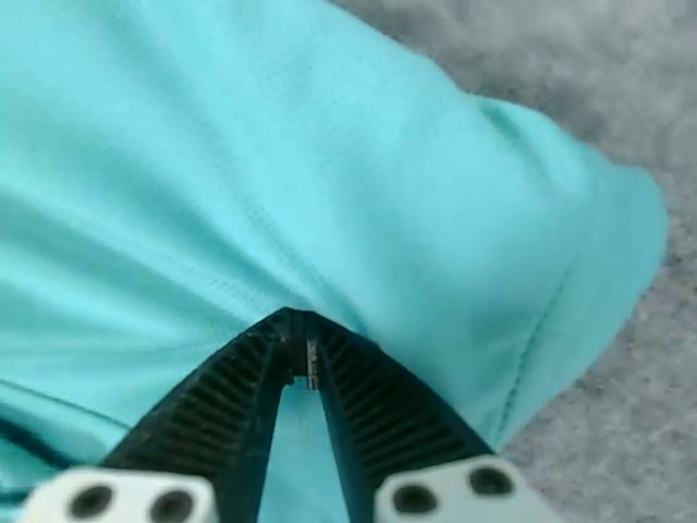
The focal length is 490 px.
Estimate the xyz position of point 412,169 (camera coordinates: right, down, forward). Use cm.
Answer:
(1.4, -1.7, 9.9)

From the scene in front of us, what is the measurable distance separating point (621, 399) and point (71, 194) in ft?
0.463

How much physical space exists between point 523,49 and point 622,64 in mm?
19

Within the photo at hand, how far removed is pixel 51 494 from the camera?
0.238ft

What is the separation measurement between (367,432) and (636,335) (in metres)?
0.070

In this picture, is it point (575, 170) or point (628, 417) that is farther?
point (628, 417)

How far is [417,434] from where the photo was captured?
9.0 cm

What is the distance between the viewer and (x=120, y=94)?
0.103 m

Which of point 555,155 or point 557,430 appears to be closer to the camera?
point 555,155

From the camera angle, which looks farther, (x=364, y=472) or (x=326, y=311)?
(x=326, y=311)

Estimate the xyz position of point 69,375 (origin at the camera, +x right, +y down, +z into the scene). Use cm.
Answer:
(-7.4, 3.3, 13.4)

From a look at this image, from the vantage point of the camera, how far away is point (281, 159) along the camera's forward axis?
0.104 m

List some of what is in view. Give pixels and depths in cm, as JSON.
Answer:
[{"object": "fabric", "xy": [273, 185], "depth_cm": 10.7}]

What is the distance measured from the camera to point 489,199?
0.328 feet

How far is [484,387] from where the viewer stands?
0.120m

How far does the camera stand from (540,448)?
0.131 meters

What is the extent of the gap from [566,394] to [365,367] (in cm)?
5.3

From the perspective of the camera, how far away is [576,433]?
0.422 feet
